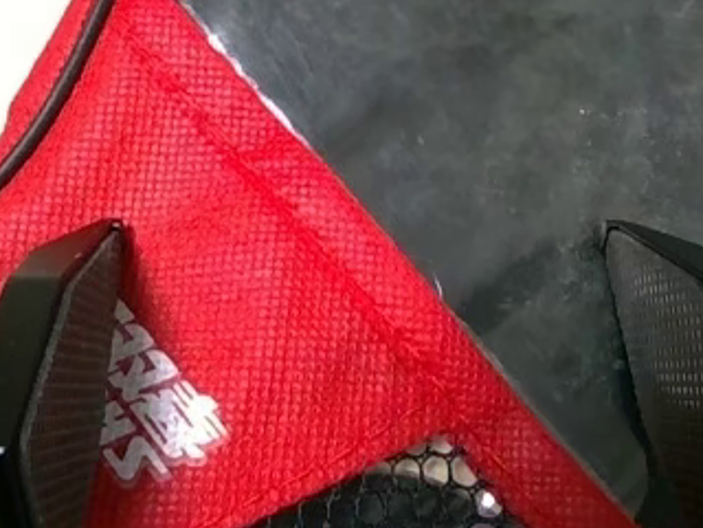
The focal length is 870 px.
Query: Depth of the spot at pixel column 154, row 203 from the viewer? Measure in cm. Round it. Leave out the unit.
Result: 13
Query: Compute the norm of the vector from the white logo at column 154, row 408 to the spot at pixel column 119, row 155. Measure in cm. Round it. Leave out the unit.
Result: 4
Query: How much distance lies between the spot at pixel column 154, row 203 and the spot at pixel column 488, row 126, point to point? Measure in cm. Round it. Leave out the unit.
Result: 5
Query: Depth reading at the white logo at column 154, row 408? Measure in cm. Round it. Leave out the unit.
Result: 12
Query: Along the viewing direction, how far away is the spot at pixel column 222, row 397? Measure in cm. Round it. Leave out the unit.
Result: 12
Query: Taking 5 cm as the threshold, is the spot at pixel column 183, row 192 beyond it from the camera? Write 1 for yes and 0 for no.
Result: 1
Query: How far do you reckon the spot at pixel column 183, row 192 is from the spot at pixel column 422, row 350? Measure in cm. Round it. Leave out the unit.
Result: 4
Query: Let me know the depth of the spot at pixel column 119, row 155. Measure in cm. Round it. Leave out the unit.
Result: 13
